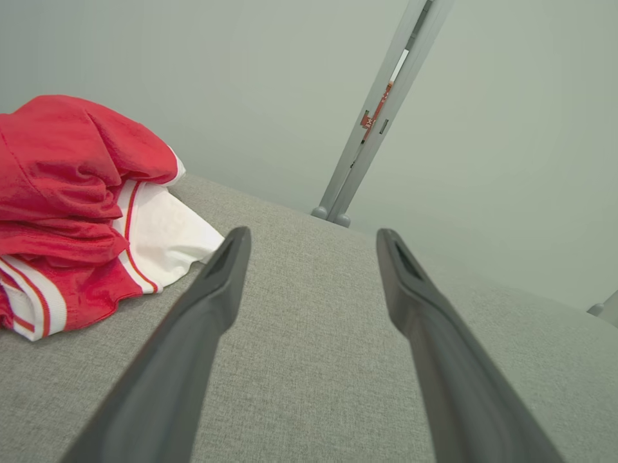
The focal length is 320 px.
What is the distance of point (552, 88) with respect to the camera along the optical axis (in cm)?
66.7

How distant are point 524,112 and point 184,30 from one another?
2.466 ft

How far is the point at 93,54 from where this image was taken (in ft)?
1.993

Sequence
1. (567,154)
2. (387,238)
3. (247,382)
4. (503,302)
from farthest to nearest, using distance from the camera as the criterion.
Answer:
(567,154) > (503,302) > (247,382) > (387,238)

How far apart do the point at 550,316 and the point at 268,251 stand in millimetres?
475

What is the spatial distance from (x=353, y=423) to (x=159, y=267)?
199 millimetres

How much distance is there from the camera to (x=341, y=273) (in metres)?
0.370

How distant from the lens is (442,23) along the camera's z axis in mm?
602

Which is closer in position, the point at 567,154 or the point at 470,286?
the point at 470,286

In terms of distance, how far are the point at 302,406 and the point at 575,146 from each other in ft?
2.903

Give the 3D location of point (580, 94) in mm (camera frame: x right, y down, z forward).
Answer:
(604, -306, 675)

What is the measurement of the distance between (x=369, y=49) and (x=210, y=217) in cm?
50.1

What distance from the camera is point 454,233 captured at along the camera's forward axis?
2.833 ft

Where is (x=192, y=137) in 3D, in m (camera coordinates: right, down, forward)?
(-0.268, -0.216, 0.708)

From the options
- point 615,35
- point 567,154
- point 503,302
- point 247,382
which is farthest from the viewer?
point 567,154

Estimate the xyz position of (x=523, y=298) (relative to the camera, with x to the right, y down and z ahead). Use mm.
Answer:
(357, 111, 525)

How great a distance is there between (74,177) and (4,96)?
715 millimetres

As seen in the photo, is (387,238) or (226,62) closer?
(387,238)

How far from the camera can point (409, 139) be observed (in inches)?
28.47

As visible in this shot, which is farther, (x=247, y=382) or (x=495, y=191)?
(x=495, y=191)

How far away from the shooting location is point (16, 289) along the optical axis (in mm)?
188

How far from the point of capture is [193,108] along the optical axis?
67.4cm

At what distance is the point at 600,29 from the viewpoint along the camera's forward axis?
606 millimetres
